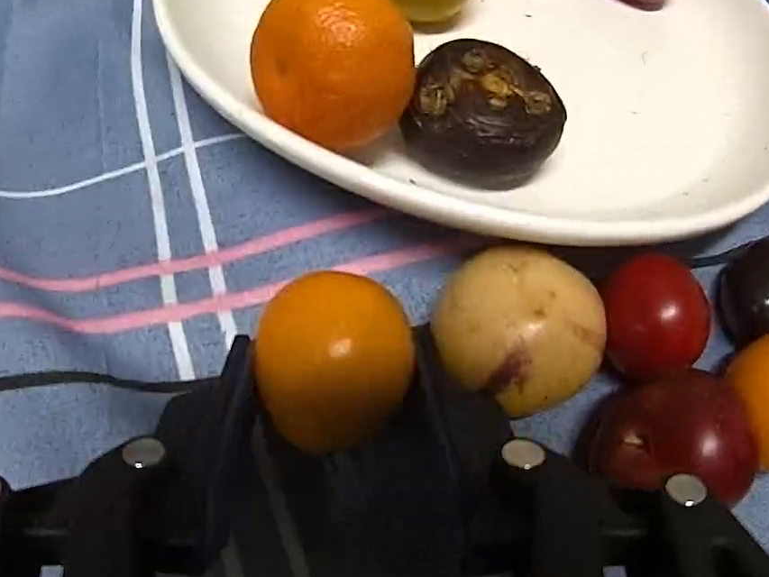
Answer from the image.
### If a line-scan sensor read this frame column by column starting from the right edge, which would it capture first, the dark red plum or the small orange fruit at (332, 353)?
the dark red plum

### If this picture were rotated 180 degrees, would the small orange fruit at (332, 353) end up to the right or left of the dark red plum?
right

### After the wrist spins the camera 180 degrees about its viewing axis, where does the white oval plate at (692, 141) appear, left or right?
left

### Would the white oval plate at (692, 141) be left of centre in a horizontally flipped copy of this image?
yes

